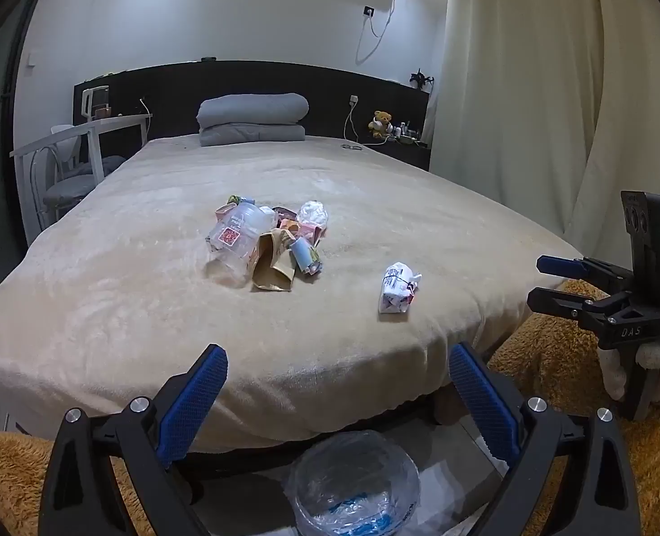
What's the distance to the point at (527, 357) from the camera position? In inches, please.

about 12.5 inches

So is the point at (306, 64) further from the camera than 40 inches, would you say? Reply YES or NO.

YES

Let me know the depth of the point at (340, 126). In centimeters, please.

about 204.8 centimeters

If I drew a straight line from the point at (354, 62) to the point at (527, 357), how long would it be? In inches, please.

about 93.9 inches

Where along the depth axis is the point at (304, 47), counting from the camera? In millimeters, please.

about 1639 millimeters

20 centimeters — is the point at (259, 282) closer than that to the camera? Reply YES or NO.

NO

